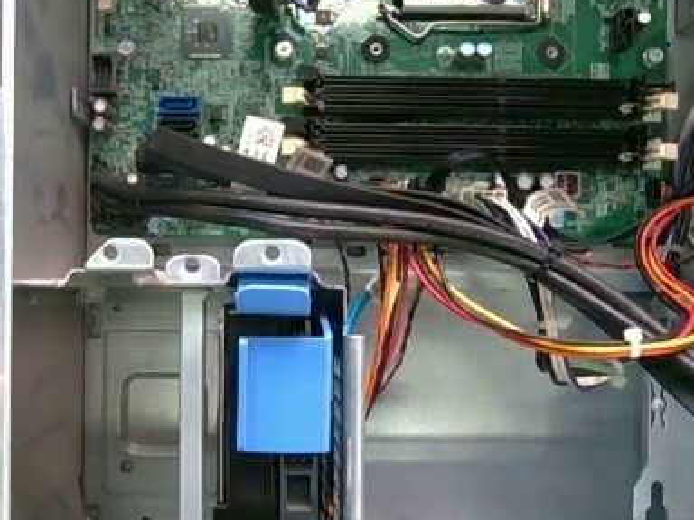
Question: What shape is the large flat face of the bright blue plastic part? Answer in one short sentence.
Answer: It is roughly rectangular.

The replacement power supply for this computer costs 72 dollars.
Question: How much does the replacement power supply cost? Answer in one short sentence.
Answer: It costs 72 dollars.

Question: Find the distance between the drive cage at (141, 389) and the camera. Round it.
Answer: Looks like 0.30 meters.

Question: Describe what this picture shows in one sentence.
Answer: The picture shows the inside of an open computer case, with a green circuit board at the top, bundles of cables across the middle and a blue plastic part in the metal frame below.

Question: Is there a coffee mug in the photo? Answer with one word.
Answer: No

